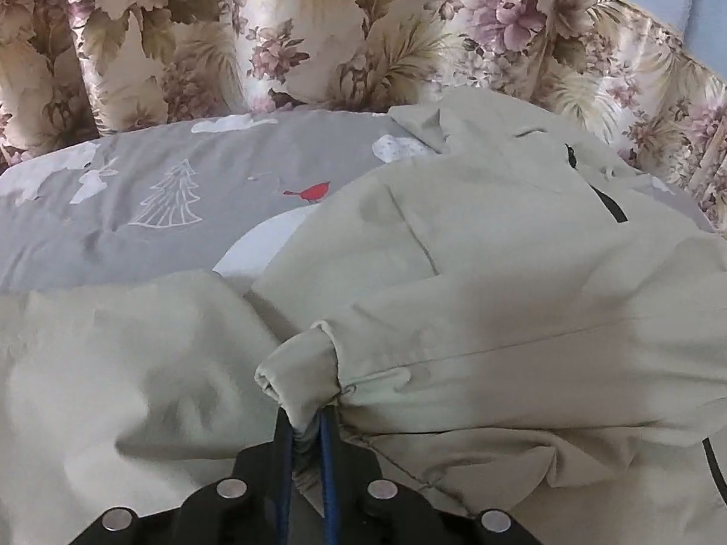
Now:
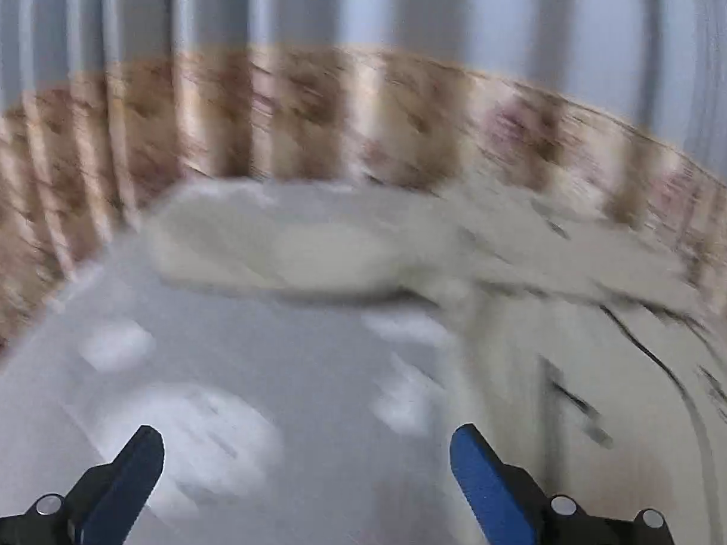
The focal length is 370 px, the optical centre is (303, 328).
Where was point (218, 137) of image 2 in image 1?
[27, 90]
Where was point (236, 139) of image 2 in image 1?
[63, 80]
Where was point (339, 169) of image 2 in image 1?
[228, 91]
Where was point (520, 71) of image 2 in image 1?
out of view
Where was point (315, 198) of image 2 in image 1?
[177, 161]
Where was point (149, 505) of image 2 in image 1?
out of view
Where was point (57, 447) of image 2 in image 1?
out of view
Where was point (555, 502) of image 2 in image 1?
on the gripper
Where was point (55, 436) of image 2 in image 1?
out of view
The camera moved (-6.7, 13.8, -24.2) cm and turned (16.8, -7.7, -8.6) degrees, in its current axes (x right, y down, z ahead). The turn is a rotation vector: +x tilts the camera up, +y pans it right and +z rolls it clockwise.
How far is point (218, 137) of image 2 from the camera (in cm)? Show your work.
In image 1: (27, 90)
Lens distortion: too large to triangulate
Estimated depth ~ 60.0 cm
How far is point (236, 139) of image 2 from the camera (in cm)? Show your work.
In image 1: (63, 80)
Lens distortion: too large to triangulate
Estimated depth ~ 63.5 cm
